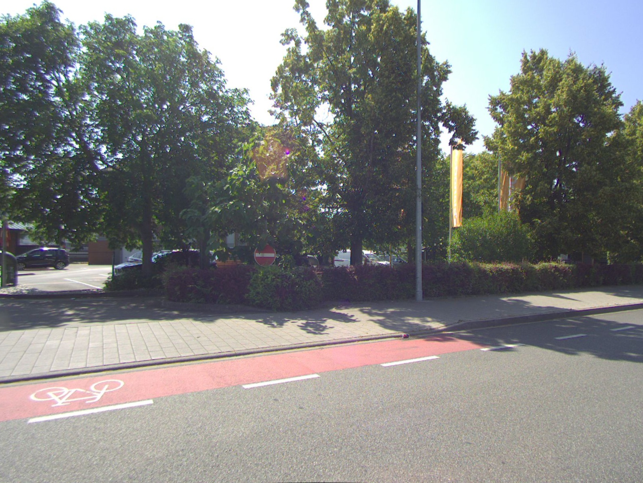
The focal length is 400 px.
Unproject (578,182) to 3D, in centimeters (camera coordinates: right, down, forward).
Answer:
(1131, -246, 1741)

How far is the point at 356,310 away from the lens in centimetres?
926

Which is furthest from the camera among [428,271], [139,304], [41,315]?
[428,271]

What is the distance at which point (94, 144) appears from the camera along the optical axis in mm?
15923

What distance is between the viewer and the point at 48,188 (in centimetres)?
1339

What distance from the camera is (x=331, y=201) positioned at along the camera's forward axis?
13982mm

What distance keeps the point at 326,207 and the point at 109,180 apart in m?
8.27

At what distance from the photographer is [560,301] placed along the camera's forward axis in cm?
1135

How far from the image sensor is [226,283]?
9.91m

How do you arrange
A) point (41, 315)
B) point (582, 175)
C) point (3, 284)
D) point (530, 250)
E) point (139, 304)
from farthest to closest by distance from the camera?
point (530, 250)
point (582, 175)
point (3, 284)
point (139, 304)
point (41, 315)

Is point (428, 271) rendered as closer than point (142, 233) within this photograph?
Yes

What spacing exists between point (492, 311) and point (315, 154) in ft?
23.1

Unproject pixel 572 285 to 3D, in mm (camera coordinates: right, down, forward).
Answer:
(9956, 1678, 15671)

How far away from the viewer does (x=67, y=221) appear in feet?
46.0

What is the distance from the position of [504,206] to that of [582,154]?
380 centimetres

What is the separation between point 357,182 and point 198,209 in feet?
16.5

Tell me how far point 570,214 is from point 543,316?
11.3 m

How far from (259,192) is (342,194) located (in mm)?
2924

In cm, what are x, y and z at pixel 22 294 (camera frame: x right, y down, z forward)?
(-1054, 180, 1396)

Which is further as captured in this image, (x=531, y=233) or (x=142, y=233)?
(x=531, y=233)

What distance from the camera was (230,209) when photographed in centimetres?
1021

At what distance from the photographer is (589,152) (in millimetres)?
17255

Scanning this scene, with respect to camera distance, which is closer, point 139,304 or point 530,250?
point 139,304
